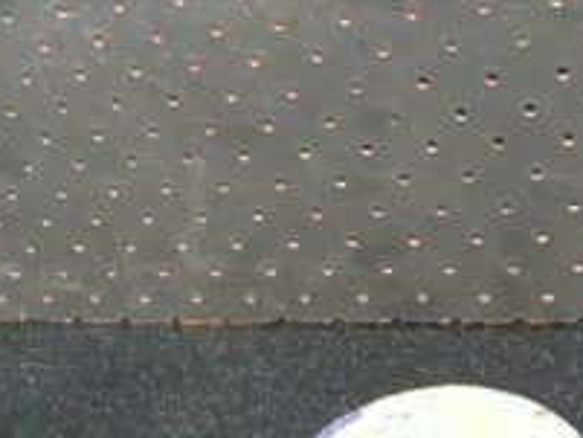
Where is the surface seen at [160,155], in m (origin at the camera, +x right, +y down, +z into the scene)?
(-0.052, -0.026, 0.404)

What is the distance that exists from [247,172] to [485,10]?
0.12m

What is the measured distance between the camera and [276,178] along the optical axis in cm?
38.9

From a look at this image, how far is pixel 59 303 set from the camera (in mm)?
461

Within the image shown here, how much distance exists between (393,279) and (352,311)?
0.086 feet

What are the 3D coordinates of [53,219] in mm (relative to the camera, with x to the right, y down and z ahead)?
(-103, 0, 440)

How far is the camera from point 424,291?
0.39 meters

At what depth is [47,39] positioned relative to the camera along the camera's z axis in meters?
0.40

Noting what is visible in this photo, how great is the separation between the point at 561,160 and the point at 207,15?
0.471 ft

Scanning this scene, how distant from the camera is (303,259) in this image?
40.2 cm

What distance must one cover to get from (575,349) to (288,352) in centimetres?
11.9

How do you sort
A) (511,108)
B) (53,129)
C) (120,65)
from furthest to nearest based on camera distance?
(53,129) → (120,65) → (511,108)

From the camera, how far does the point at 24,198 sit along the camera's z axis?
0.44 metres

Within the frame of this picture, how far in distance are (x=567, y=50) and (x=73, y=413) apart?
0.795 ft

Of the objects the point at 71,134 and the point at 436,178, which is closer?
the point at 436,178

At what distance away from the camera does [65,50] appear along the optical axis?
15.70 inches

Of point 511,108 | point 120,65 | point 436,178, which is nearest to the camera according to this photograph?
point 511,108

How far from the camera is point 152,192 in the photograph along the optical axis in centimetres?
41.4

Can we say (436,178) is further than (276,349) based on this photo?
No

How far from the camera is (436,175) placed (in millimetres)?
362

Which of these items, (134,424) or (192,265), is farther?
(192,265)

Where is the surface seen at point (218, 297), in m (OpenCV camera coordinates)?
(-0.030, 0.034, 0.427)

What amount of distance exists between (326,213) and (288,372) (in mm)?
67
